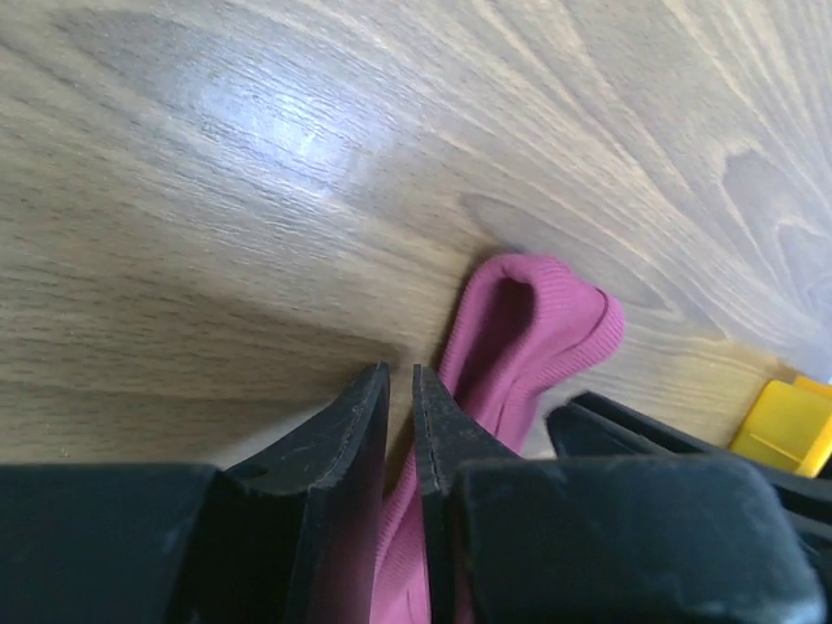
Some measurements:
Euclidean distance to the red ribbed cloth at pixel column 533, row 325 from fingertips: 1.9 in
